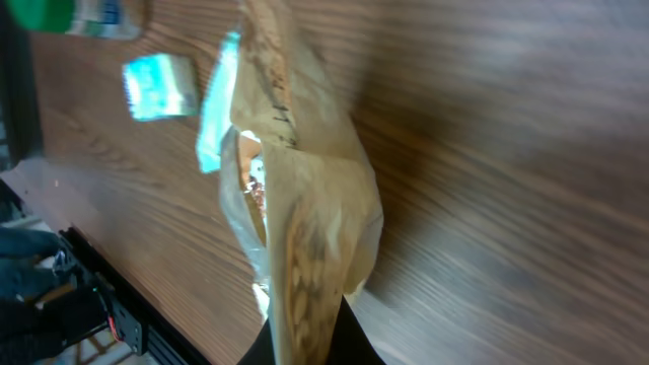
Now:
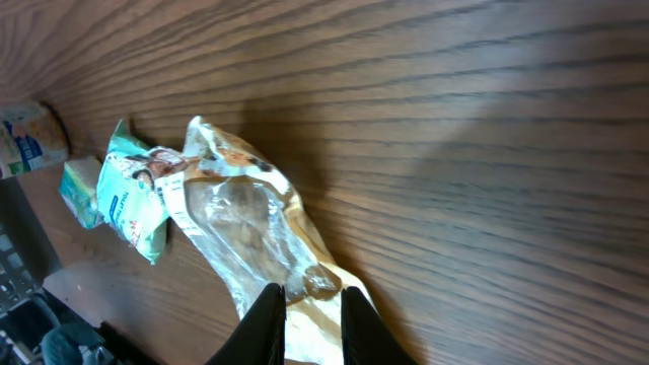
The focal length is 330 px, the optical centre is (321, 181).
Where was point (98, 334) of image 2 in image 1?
[64, 237]
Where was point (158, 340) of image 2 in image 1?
[146, 259]
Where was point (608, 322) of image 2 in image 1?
out of view
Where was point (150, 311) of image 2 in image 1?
[153, 228]
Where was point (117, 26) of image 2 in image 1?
out of view
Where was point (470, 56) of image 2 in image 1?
out of view
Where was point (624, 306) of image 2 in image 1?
out of view
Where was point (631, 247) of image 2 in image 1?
out of view
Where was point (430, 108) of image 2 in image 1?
out of view
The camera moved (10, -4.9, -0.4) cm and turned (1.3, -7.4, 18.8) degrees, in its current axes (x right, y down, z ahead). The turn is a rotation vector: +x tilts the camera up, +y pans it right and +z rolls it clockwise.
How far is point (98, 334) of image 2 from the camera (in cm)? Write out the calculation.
Match in image 1: (64, 237)
Lens distortion: small
With the camera's turn undone = (64, 237) rotated by (-1.3, 7.4, -18.8) degrees = (154, 307)
Parallax in x = 154 − 98 = 56 px
Pixels from centre = 154 − 321 = -167 px
Depth = (focal length × move right − pixels from centre × move ahead) ÷ parallax = (330 × 10 − (-167) × (-0.4)) ÷ 56 = (3300 − 66.8) ÷ 56 = 3233.2 ÷ 56 = 57.7 cm
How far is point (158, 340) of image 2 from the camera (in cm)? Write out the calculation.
Match in image 1: (146, 259)
Lens distortion: small
With the camera's turn undone = (146, 259) rotated by (-1.3, 7.4, -18.8) degrees = (229, 306)
Parallax in x = 229 − 158 = 71 px
Pixels from centre = 229 − 321 = -92 px
Depth = (focal length × move right − pixels from centre × move ahead) ÷ parallax = (330 × 10 − (-92) × (-0.4)) ÷ 71 = (3300 − 36.8) ÷ 71 = 3263.2 ÷ 71 = 46.0 cm
